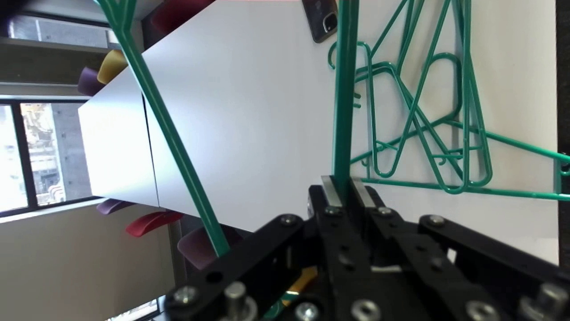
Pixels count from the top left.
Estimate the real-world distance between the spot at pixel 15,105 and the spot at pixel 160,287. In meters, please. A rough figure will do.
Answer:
2.17
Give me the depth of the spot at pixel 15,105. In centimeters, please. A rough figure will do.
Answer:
263
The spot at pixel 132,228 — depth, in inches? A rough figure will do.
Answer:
72
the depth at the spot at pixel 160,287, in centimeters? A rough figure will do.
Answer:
324
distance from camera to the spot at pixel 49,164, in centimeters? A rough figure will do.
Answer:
281
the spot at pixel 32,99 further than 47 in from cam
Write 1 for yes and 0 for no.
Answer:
1
